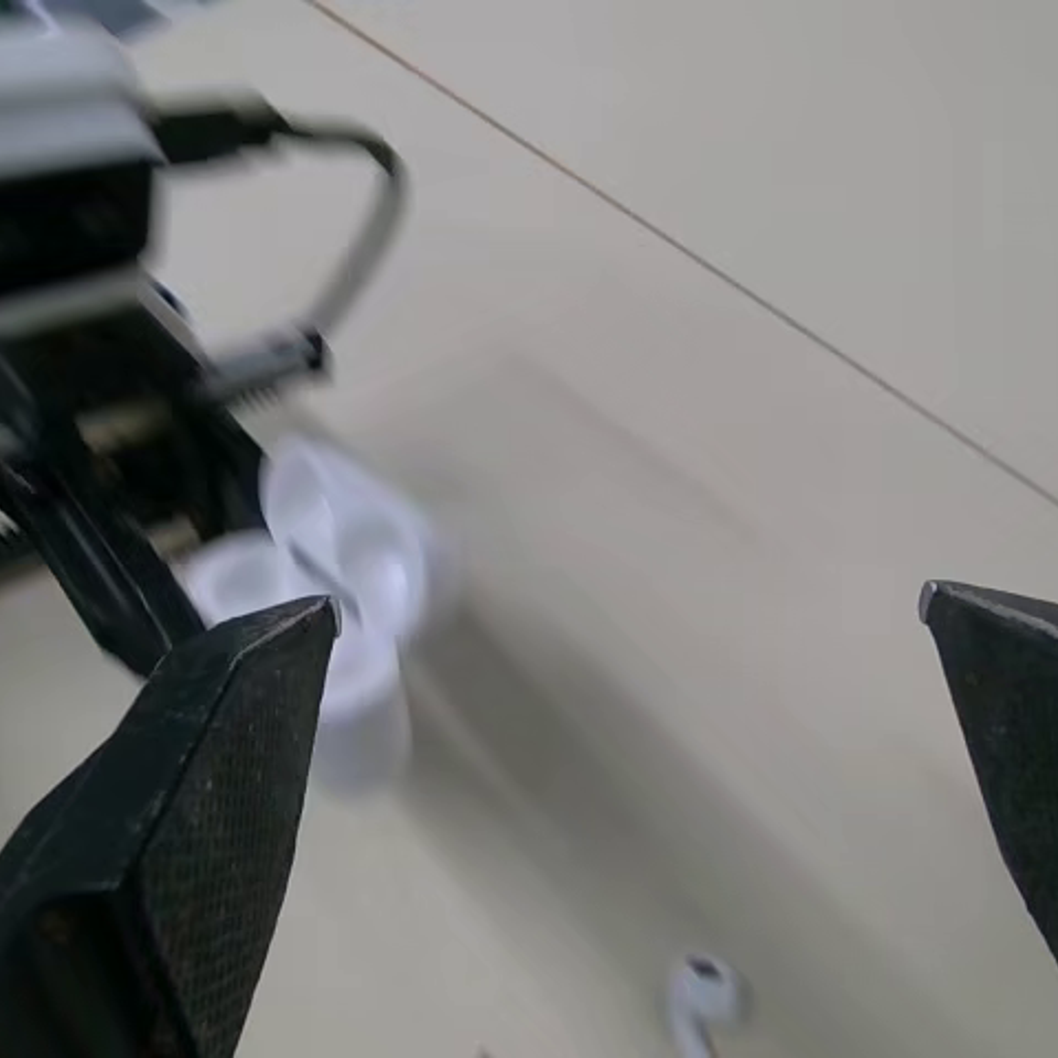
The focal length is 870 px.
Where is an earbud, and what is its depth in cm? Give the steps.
Pixel: (708, 997)
Opposite edges: (668, 1006), (750, 1006)
Size in the image = 750 − 668 = 82 px
Actual size ≈ 1.9 cm
Distance = focal length × actual size ÷ size in the image = 870 × 1.9 ÷ 82 = 20.2 cm
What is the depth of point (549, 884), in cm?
22.3
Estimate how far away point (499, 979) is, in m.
0.211
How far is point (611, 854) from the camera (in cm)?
22.5
